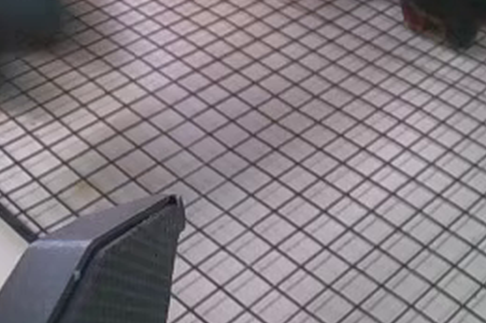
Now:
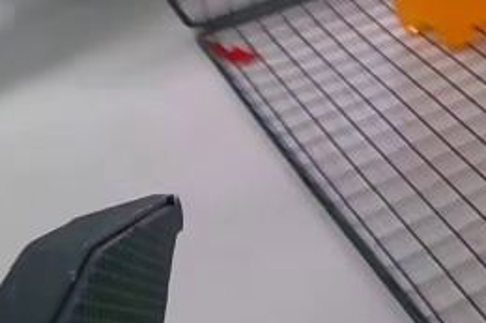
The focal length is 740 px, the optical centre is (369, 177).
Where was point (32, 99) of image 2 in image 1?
out of view
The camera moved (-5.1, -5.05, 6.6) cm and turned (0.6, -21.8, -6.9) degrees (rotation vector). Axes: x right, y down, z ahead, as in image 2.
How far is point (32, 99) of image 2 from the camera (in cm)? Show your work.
In image 1: out of view, so can't triangulate
Estimated depth ~ 35.2 cm
